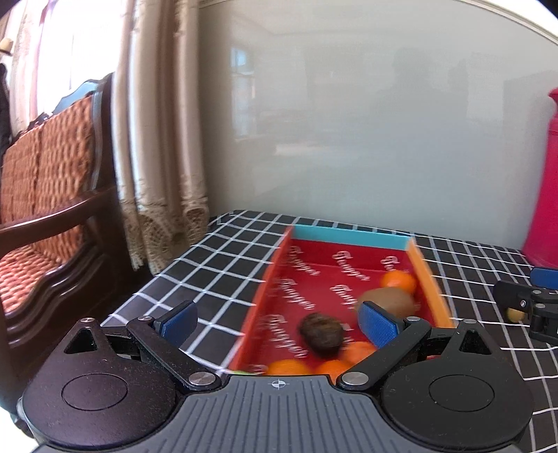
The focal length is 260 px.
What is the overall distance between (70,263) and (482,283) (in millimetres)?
875

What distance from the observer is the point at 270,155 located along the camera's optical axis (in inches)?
21.58

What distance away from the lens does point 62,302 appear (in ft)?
1.480

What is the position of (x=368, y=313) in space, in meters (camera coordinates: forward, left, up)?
(0.125, -0.046, -0.038)

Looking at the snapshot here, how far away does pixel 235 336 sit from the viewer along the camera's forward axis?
9.65 inches

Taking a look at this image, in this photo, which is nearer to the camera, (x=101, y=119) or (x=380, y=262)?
(x=380, y=262)

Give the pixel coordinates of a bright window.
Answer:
(70,45)

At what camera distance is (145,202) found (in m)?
0.505

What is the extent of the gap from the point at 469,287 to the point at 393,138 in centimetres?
31.1

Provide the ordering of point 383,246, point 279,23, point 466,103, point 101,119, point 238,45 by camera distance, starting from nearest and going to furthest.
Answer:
point 383,246, point 466,103, point 279,23, point 238,45, point 101,119

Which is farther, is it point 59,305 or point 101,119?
point 101,119

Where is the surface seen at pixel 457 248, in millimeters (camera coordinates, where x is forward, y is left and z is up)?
(410, -336, -16)

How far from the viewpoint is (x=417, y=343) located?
0.247ft

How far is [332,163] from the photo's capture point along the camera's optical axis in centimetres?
51.2

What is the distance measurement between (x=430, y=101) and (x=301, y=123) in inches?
10.73

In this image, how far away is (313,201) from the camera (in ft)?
1.836

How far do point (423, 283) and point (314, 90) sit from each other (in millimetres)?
417

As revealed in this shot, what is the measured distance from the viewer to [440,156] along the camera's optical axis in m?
0.428
